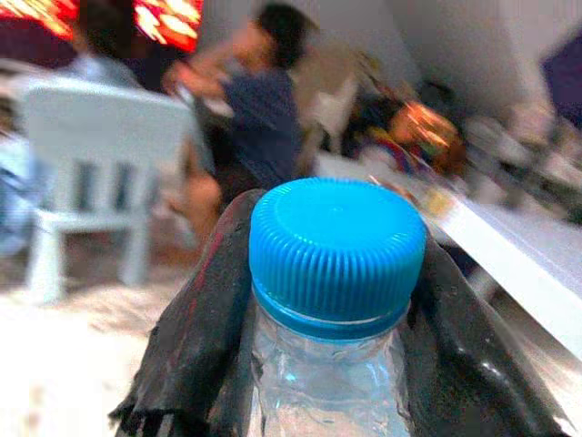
camera range gap the point at (31, 134) over the blue ribbed cap at (336, 251) (cm):
75
the point at (75, 332) behind the point at (305, 329) (depth) (cm):
90
nearest to cam (the point at (25, 134)|the point at (435, 271)):
point at (435, 271)
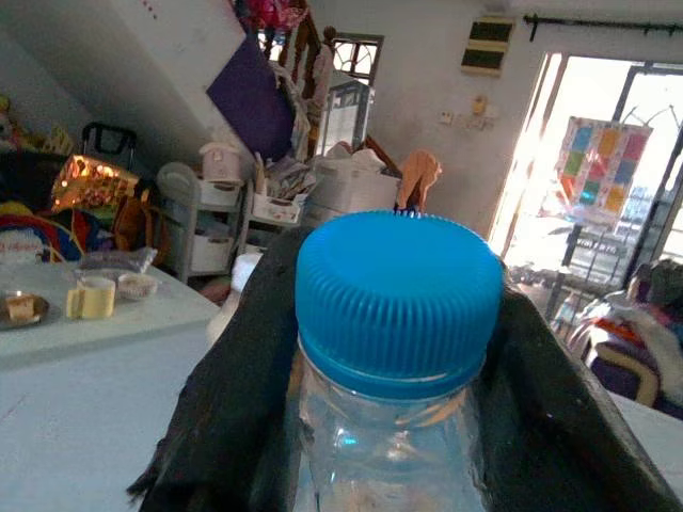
camera range gap the point at (154, 286) over the point at (350, 243) (cm):
109
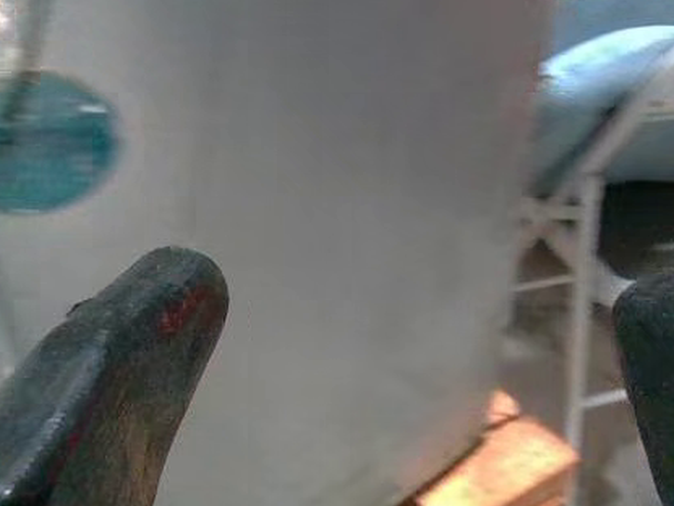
camera range gap the point at (538, 77) over the point at (138, 352) (cm):
47
